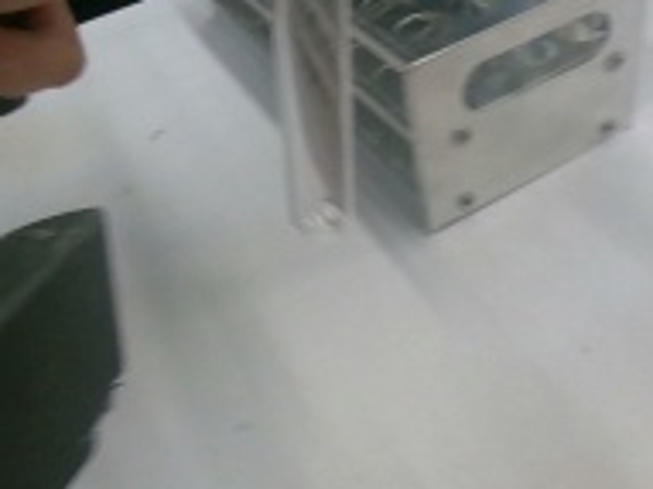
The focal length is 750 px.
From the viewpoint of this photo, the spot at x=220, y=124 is 0.366 m away.
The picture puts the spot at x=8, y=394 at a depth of 0.071 m.
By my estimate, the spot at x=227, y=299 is 0.284 m from the camera.
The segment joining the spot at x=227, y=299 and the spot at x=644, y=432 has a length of 0.153 m.
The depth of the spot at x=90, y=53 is 0.442 m.
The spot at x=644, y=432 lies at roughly 0.210 m from the camera.
